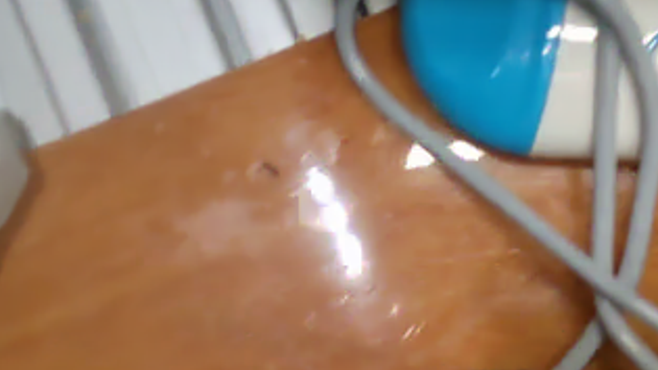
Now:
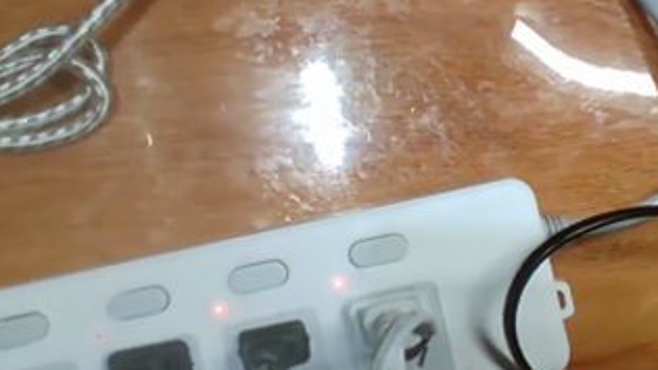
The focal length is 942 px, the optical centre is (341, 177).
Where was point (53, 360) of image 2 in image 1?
out of view
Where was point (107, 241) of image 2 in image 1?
out of view
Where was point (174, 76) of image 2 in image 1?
out of view
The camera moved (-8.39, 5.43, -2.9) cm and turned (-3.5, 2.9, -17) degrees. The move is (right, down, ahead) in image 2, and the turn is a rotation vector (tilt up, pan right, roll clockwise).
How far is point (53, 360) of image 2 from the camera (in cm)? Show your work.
In image 1: out of view, so can't triangulate
Depth by eye ≈ 32.5 cm
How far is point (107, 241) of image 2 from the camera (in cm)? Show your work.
In image 1: out of view, so can't triangulate
Depth by eye ≈ 35.6 cm
